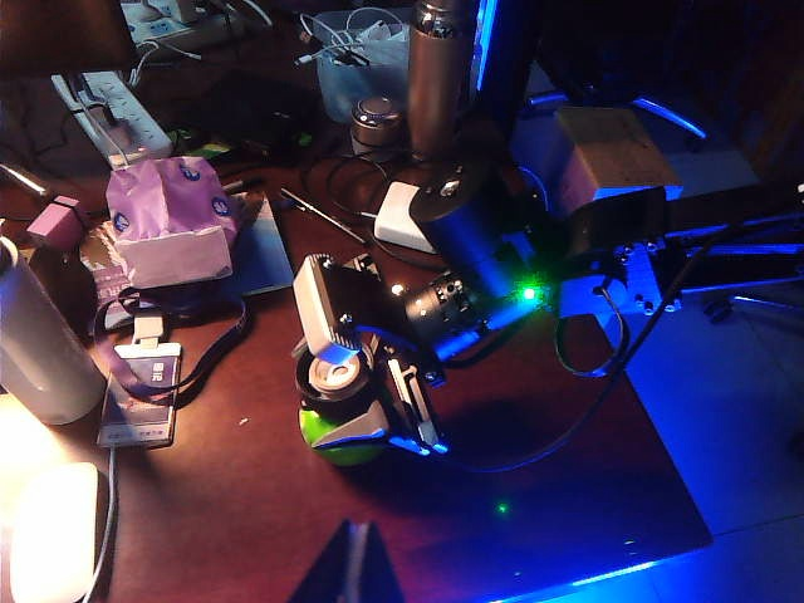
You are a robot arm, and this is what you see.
**Question:** In the real world, how wide is the pink tissue pack?
A: 21.3 cm
B: 6.7 cm
C: 3.8 cm
D: 12.0 cm
**Answer:** D

